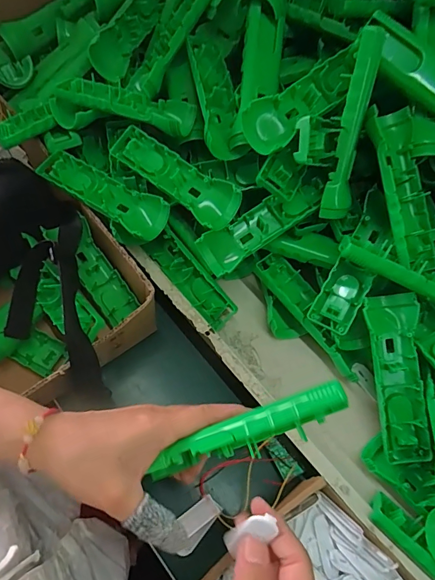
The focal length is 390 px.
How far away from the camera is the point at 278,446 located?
40.5cm

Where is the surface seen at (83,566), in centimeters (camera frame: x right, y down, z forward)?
(-12.4, 25.5, 34.1)

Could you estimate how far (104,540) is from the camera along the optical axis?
405 mm

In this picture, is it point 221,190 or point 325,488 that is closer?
point 325,488

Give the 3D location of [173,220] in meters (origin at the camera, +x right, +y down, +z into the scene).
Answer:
(-0.051, -0.078, 0.453)

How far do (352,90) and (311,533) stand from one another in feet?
1.253

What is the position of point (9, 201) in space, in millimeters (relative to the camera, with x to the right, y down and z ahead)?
(-213, -90, 400)

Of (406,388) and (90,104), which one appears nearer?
(406,388)

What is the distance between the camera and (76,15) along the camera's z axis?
0.519 meters

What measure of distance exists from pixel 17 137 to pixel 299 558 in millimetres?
464

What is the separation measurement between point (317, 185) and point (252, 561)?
13.15 inches

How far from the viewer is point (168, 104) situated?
45.1 centimetres

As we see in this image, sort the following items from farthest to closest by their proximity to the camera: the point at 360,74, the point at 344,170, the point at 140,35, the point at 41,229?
the point at 140,35, the point at 41,229, the point at 344,170, the point at 360,74

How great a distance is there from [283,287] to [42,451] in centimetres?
29.0

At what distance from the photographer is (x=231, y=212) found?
0.420 meters

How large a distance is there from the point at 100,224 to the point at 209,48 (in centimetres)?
22.6

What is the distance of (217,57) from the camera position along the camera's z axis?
0.454 metres

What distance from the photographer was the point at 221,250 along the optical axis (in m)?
0.426

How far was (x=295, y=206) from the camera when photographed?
0.424 meters

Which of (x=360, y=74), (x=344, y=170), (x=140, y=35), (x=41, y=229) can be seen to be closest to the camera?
(x=360, y=74)

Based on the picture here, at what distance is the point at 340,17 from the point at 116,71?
24.5 cm

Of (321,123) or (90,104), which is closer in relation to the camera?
(321,123)

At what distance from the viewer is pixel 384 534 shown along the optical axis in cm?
33.9
